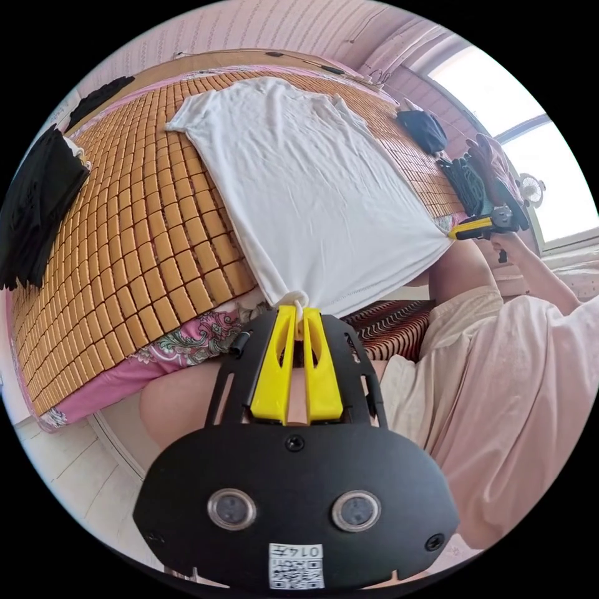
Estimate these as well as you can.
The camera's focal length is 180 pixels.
sensor-to-spot at 238,350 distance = 81 millimeters.
sensor-to-spot at 240,249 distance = 200 millimeters.
sensor-to-spot at 415,326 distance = 290 millimeters.
sensor-to-spot at 166,269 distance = 169 millimeters.
sensor-to-spot at 317,234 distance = 234 millimeters.
sensor-to-spot at 209,187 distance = 194 millimeters.
est. distance the spot at 317,234 to the spot at 238,350 = 202 millimeters.
